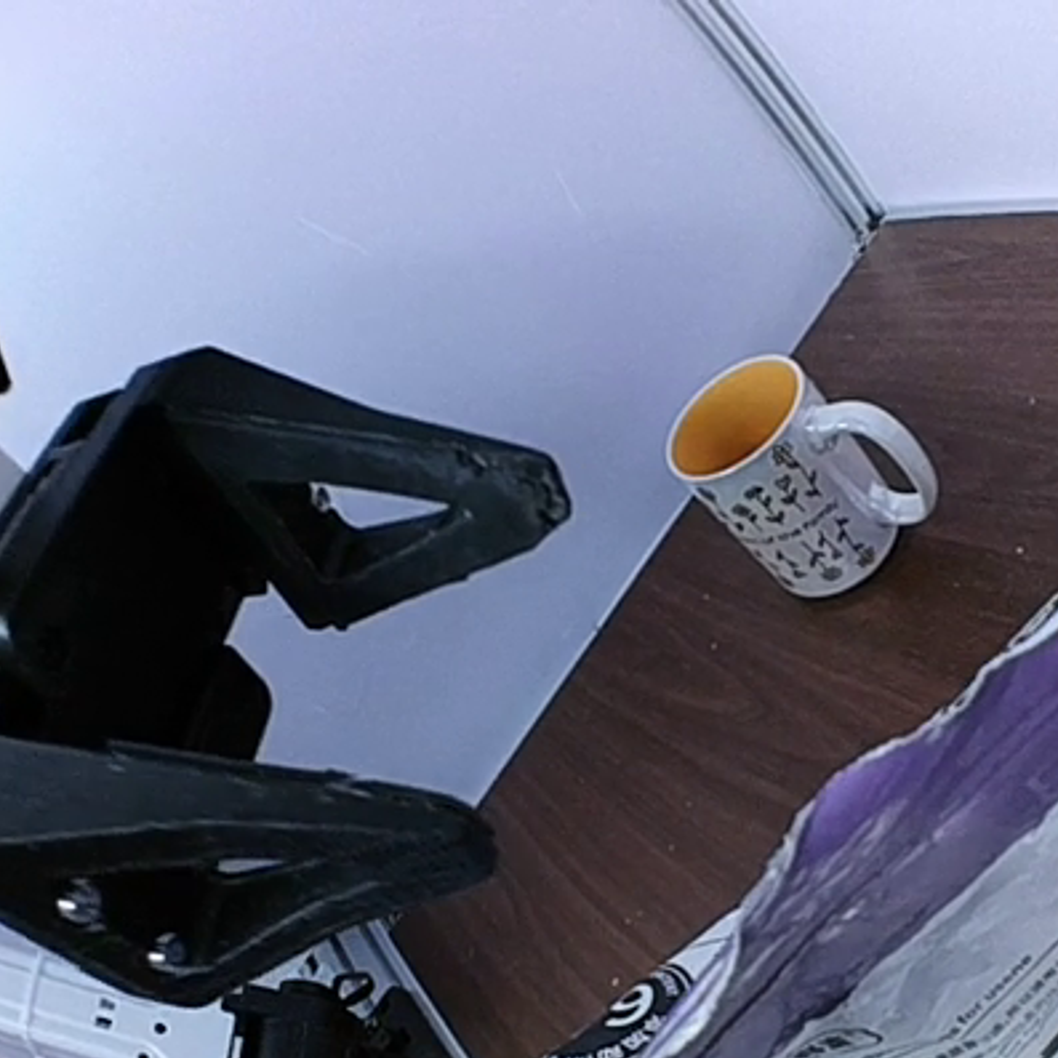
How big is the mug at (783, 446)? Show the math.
Real size ≈ 13.6 cm
Edges: (716, 379), (888, 551)
Size in the image = √((888 - 716)² + (551 - 379)²) = 243 px
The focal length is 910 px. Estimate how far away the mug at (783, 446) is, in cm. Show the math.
Depth = focal length × real size / size in the image = 910 × 13.6 / 243 = 50.9 cm
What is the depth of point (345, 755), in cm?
62.9
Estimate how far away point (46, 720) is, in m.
0.131
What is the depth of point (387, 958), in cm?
61.0
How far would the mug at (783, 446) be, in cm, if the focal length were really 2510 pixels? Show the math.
Depth = focal length × real size / size in the image = 2510 × 13.6 / 243 = 140.5 cm
